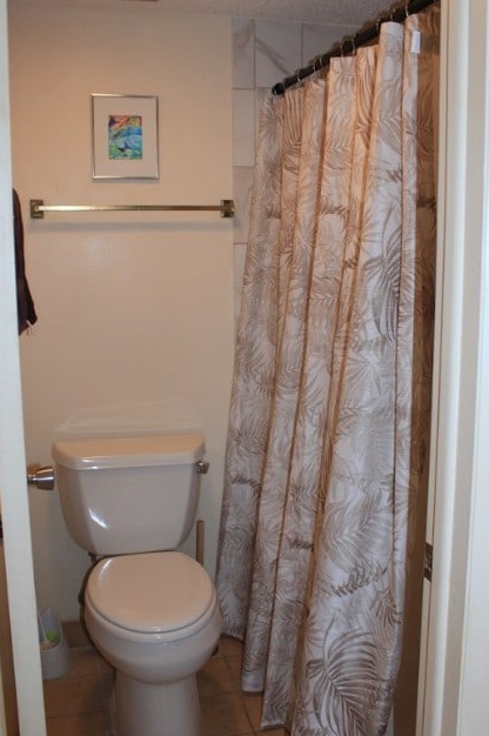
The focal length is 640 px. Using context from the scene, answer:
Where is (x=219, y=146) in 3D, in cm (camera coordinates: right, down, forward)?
(-9, -79, 226)

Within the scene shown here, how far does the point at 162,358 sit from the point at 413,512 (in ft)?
3.82

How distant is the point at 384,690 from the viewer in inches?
57.9

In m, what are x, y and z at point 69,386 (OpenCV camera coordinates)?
(-0.61, 0.06, 2.29)

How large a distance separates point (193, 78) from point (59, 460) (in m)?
1.38

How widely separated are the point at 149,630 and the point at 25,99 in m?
1.69

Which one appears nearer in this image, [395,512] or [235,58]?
[395,512]

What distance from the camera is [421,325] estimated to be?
4.66 feet

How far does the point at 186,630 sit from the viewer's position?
1.75 m

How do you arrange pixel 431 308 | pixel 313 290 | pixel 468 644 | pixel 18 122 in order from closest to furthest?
pixel 468 644, pixel 431 308, pixel 313 290, pixel 18 122

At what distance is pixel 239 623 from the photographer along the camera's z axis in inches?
95.0

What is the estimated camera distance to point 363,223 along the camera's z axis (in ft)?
4.84

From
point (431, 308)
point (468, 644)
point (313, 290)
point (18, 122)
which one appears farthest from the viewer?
point (18, 122)

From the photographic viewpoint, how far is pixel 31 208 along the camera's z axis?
2.15 meters

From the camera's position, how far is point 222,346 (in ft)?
7.78

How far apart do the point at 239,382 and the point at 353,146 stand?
1000 millimetres

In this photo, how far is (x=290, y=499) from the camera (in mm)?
1847

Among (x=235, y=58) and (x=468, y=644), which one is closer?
(x=468, y=644)

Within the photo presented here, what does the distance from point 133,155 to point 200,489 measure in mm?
1209

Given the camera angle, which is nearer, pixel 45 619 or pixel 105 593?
pixel 105 593

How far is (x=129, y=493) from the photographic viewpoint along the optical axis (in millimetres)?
2151

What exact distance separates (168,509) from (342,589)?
0.80 metres

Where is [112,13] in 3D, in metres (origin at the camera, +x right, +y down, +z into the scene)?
(-0.44, -1.19, 2.12)
